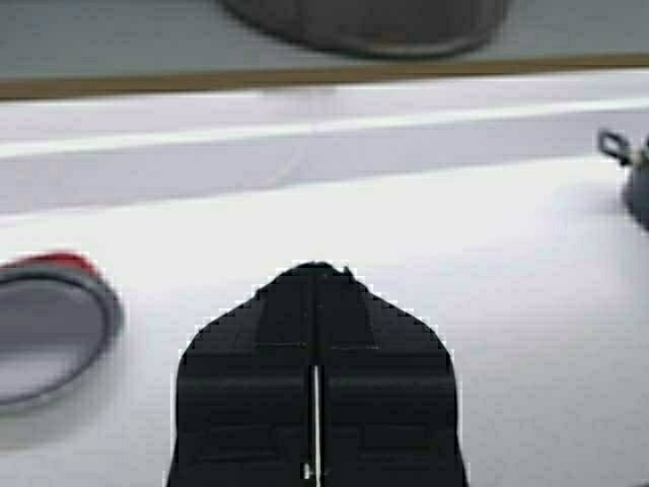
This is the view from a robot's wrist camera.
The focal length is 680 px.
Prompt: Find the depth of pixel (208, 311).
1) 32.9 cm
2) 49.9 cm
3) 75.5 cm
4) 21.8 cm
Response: 3)

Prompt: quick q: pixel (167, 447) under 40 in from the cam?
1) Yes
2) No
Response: 1)

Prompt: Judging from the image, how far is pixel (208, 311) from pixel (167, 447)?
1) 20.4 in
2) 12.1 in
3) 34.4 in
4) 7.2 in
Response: 4)

